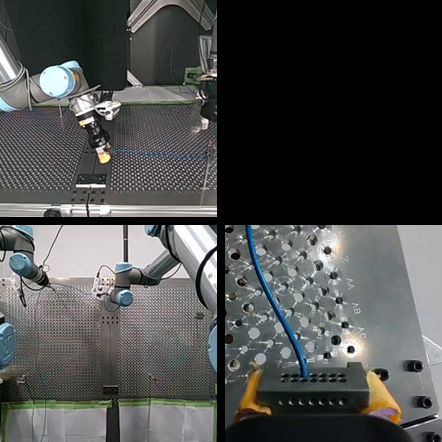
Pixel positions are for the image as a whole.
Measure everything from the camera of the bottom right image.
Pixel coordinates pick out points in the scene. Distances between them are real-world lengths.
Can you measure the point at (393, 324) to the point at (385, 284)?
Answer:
33 millimeters
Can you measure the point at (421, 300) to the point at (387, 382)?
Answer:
79 millimeters
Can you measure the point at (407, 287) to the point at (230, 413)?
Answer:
172 millimeters
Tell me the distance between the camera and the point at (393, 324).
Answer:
256 millimeters
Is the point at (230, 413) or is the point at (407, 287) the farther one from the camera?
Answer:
the point at (407, 287)
